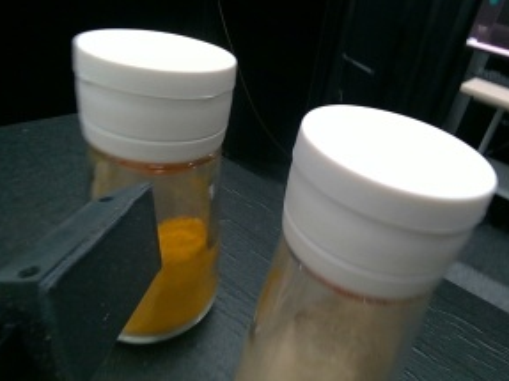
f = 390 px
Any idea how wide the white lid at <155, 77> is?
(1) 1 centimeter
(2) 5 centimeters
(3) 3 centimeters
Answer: 2
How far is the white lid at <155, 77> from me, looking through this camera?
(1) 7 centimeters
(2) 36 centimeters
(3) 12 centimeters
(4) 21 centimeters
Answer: 3
